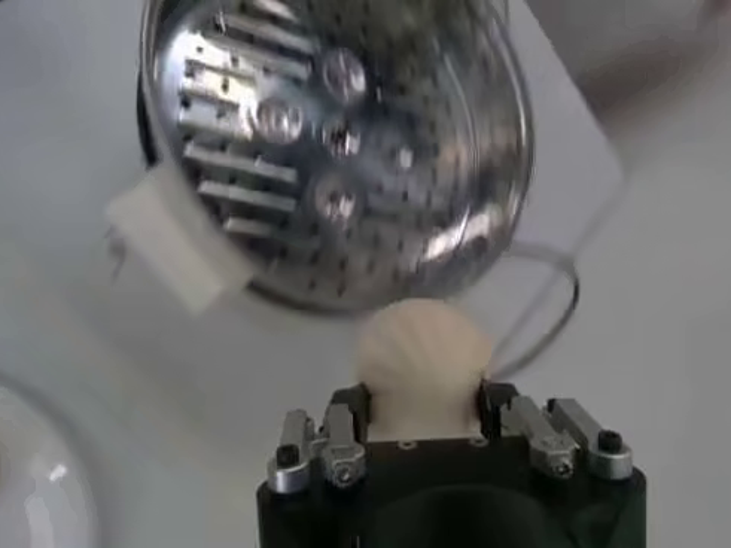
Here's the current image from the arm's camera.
What depth does the camera see the surface at (541, 374) at (millimeters)? Reply in plain English. It's about 535 mm away.
Estimate the distance between the camera and the surface at (276, 100). (Unit: millimeters) Reply in plain English. It's 382 mm away.
Which is nearest the camera out of the surface at (299, 328) and the surface at (657, 378)? Reply in plain English. That would be the surface at (657, 378).
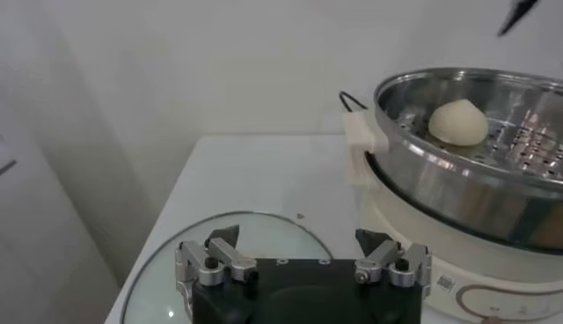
What depth does the camera see the surface at (437, 286) at (millimeters)? Reply in plain English. It's about 322 mm away.
Estimate the distance between the camera and the surface at (298, 114). (Unit: millimeters) Reply in plain English. It's 686 mm away.
Which is nearest the camera out of the surface at (444, 228) and the surface at (352, 167)? Reply in plain English. That would be the surface at (444, 228).
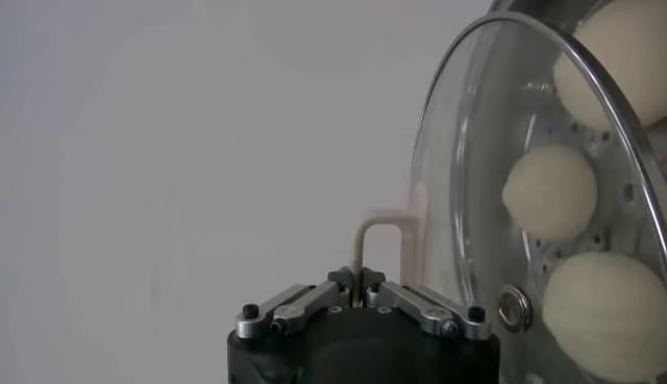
What depth does the camera see the surface at (84, 58) at (millimeters)? Reply in plain English. It's about 528 mm away.
Estimate the distance between the camera and the surface at (127, 215). (Unit: millimeters) Reply in plain English. It's 538 mm away.
Which is nearest the camera out of the surface at (571, 283) and the surface at (241, 166)? Reply in plain English. That would be the surface at (571, 283).
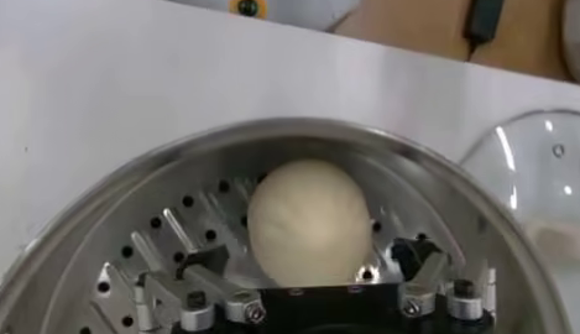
What depth does the camera see the surface at (427, 158) at (millimeters)? Reply in plain English. It's about 190 mm away.
Estimate the distance between the camera and the surface at (244, 100). (Unit: millimeters) Reply in plain English. It's 402 mm away.
Which is nearest the camera out of the surface at (416, 59) and the surface at (45, 172)? Reply in plain English. That would be the surface at (45, 172).
